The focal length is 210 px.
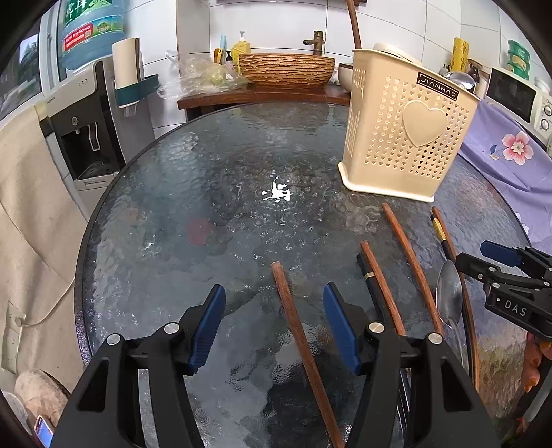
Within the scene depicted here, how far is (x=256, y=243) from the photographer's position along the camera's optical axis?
17.7cm

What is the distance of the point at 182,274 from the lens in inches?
6.08

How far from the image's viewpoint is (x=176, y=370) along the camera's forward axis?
5.2cm

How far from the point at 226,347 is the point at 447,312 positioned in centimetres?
17.1

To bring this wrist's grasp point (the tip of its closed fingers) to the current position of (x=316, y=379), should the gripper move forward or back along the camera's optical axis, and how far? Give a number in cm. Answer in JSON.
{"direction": "back", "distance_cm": 2.9}

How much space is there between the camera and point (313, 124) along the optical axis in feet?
1.250

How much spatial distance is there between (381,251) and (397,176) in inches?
3.87

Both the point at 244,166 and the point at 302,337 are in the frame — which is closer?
the point at 302,337

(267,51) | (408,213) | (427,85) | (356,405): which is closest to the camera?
(356,405)

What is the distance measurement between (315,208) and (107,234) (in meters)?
0.228

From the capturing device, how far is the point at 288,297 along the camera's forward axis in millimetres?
139

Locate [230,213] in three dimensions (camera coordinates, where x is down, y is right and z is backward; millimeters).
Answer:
(-18, -43, -201)

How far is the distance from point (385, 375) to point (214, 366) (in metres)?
0.104

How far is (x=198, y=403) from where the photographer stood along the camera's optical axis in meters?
0.092

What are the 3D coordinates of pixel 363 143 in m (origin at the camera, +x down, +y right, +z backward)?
(-0.089, 0.088, -0.186)

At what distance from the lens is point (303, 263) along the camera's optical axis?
0.164 metres

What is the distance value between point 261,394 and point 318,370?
0.123 feet

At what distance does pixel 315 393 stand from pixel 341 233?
135 millimetres

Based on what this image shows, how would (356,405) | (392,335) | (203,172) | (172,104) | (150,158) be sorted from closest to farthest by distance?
1. (392,335)
2. (356,405)
3. (203,172)
4. (150,158)
5. (172,104)

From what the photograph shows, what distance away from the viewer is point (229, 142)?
0.312 meters

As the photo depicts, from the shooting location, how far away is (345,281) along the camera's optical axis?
0.153m

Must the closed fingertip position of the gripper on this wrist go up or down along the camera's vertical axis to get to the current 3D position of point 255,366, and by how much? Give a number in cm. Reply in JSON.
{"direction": "down", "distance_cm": 4.9}

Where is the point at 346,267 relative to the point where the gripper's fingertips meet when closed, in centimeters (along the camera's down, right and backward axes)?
(-0.6, 5.7, -3.1)

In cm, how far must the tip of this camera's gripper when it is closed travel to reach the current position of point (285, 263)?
3.7

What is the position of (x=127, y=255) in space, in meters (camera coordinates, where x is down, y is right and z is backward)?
(0.022, -0.140, -0.163)

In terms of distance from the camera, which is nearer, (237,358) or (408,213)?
(237,358)

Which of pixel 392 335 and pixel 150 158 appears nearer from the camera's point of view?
pixel 392 335
